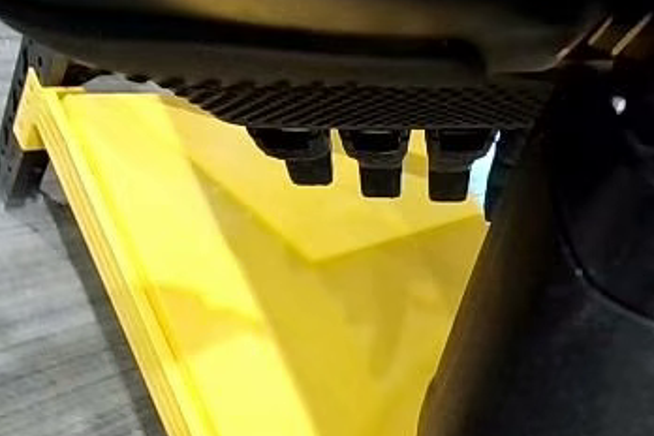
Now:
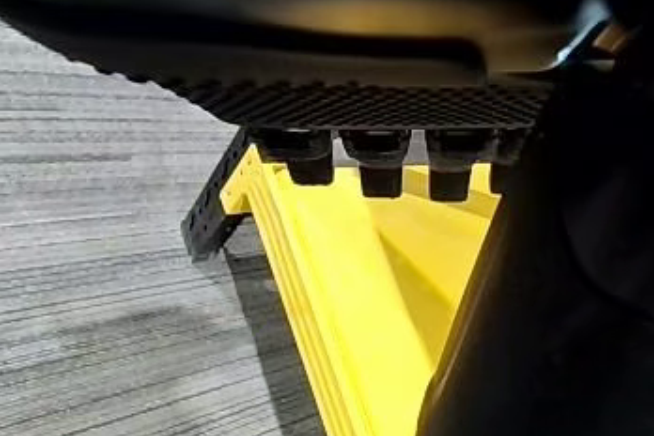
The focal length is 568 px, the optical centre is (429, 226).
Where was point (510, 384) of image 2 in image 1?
on the gripper
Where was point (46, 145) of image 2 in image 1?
out of view
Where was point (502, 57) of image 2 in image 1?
on the gripper
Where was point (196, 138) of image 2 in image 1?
[4, 78]
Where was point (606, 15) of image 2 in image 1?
on the gripper
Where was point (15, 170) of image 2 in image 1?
out of view
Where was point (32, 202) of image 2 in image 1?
out of view
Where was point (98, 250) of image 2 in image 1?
out of view
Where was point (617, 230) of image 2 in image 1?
on the gripper
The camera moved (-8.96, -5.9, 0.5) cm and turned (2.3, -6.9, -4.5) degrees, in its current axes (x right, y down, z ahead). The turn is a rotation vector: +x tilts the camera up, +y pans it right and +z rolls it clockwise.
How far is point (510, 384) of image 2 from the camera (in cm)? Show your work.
Match in image 1: it moves with the camera, so can't triangulate
Depth by eye ≈ 7.6 cm
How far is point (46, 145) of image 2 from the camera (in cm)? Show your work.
Match in image 1: out of view, so can't triangulate
Depth by eye ≈ 55.5 cm
